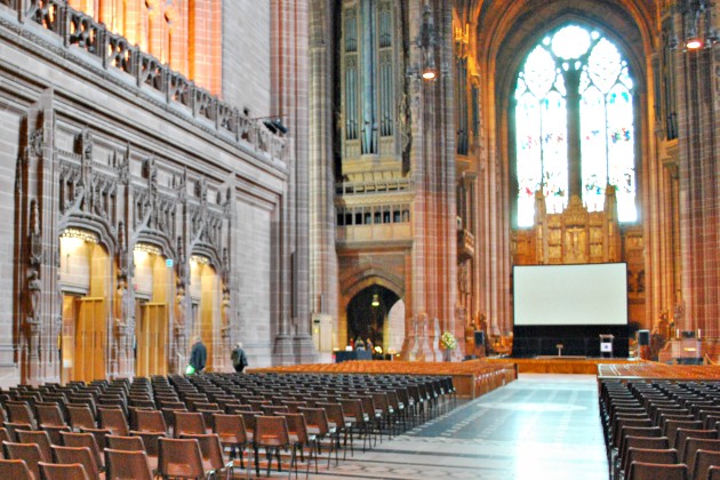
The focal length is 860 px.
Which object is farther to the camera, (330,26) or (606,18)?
(606,18)

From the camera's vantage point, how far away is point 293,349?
1178 inches

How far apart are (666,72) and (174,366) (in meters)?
32.9

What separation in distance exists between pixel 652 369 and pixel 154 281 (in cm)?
1353

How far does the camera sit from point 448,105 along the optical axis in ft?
137

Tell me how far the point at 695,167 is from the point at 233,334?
19532 millimetres

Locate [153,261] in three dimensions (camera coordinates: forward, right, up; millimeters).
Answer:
(23219, -5589, -573)

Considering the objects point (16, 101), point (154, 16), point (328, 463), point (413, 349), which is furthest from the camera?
point (413, 349)

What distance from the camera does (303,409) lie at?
1139cm

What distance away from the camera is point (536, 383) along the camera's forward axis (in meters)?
30.4

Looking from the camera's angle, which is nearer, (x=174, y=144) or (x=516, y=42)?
(x=174, y=144)

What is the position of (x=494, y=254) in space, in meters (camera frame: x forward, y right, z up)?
(53.31, 8.35, -0.89)

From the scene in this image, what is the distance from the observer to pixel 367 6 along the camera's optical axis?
137 ft

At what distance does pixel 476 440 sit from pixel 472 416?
3898 millimetres

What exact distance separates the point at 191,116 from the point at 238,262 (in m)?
5.22

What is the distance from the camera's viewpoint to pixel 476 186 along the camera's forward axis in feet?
163

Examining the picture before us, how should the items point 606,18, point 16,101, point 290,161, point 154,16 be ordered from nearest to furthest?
point 16,101
point 154,16
point 290,161
point 606,18

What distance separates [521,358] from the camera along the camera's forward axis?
44.9 meters

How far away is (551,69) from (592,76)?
9.38 ft

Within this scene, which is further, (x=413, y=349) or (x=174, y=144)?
(x=413, y=349)

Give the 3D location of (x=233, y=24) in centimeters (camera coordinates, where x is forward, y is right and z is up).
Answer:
(2852, -420, 717)

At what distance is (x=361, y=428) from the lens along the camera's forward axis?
14.8 meters

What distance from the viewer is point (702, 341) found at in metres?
32.3
